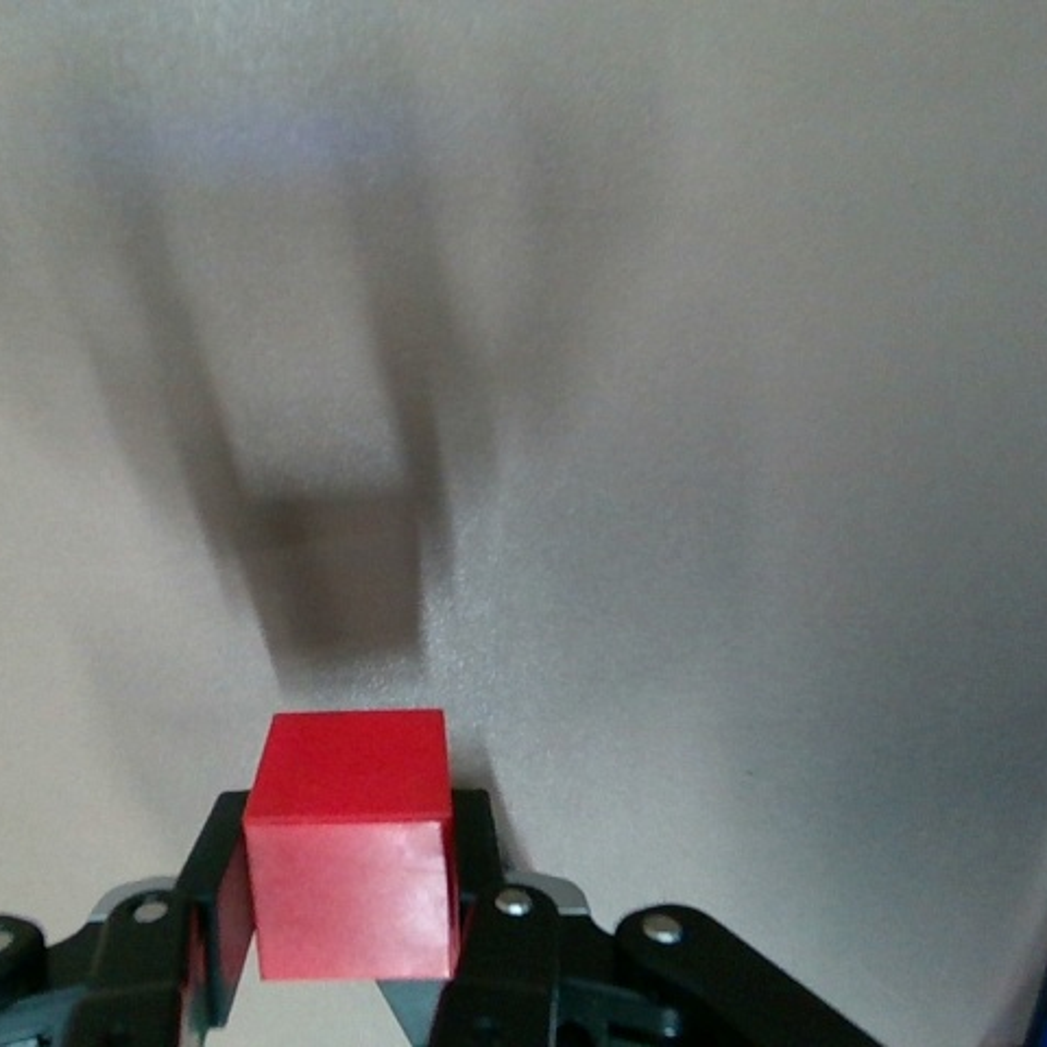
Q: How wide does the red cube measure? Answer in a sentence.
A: Measured across, the red cube comes to 1.3 inches.
